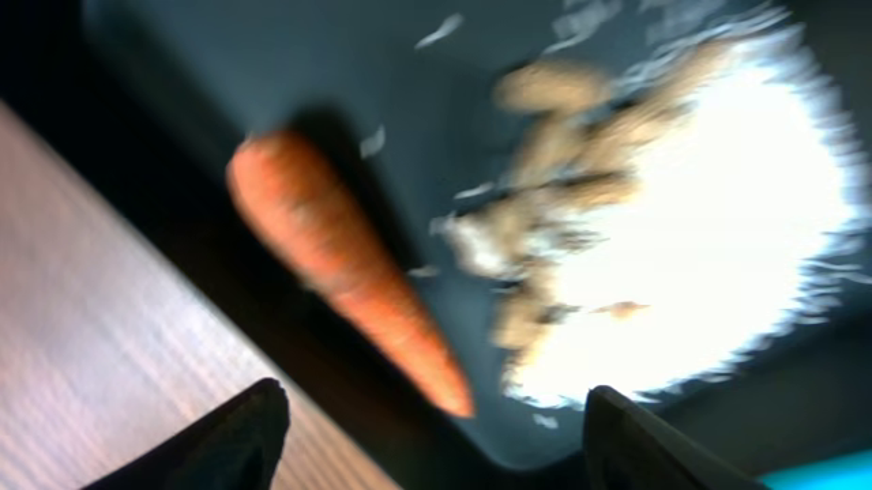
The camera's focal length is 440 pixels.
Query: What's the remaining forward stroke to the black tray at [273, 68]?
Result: 80 mm from the fingertips.
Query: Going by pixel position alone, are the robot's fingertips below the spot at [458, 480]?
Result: No.
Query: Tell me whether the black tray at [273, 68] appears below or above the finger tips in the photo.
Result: In the photo, the black tray at [273, 68] is above the finger tips.
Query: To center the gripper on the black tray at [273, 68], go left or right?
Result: Left!
